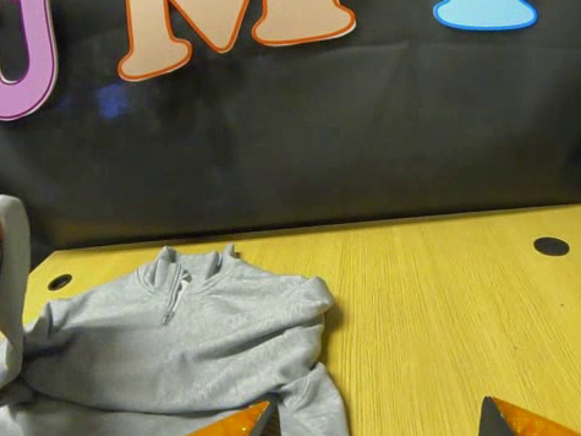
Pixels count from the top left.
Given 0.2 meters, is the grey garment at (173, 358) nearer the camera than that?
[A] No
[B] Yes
A

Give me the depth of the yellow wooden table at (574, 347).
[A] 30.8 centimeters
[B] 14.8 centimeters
A

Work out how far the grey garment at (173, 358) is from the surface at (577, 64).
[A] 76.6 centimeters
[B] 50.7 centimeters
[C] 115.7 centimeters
A

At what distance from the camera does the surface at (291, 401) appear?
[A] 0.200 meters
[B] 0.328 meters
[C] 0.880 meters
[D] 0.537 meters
B

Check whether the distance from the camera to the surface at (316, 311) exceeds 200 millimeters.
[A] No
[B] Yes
B

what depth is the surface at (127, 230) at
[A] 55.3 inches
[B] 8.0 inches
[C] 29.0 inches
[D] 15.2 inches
C

